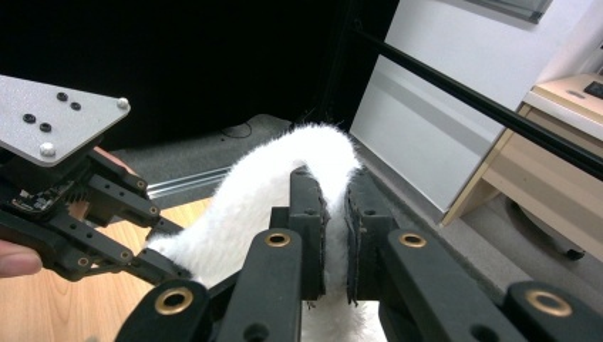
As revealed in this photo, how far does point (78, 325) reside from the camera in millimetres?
376

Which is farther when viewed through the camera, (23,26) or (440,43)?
(440,43)

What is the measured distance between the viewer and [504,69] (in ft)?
3.643

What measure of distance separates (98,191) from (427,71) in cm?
108.6

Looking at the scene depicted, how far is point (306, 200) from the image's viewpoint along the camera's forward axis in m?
0.087

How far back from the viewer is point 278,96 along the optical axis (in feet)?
5.637

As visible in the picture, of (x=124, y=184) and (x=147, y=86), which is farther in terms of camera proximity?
(x=147, y=86)

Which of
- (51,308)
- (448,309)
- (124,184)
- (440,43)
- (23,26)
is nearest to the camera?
(448,309)

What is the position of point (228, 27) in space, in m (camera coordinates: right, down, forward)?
(-0.308, -0.605, 1.306)

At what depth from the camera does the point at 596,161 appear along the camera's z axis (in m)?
0.745

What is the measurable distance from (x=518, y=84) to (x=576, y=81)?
30.0cm

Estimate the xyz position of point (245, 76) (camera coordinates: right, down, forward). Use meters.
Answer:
(-0.275, -0.465, 1.524)

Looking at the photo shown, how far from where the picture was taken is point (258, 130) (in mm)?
1867

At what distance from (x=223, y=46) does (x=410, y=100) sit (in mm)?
896

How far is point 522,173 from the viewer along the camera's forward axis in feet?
3.908

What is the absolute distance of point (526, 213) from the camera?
1598 millimetres

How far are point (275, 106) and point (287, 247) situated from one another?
174.4 cm
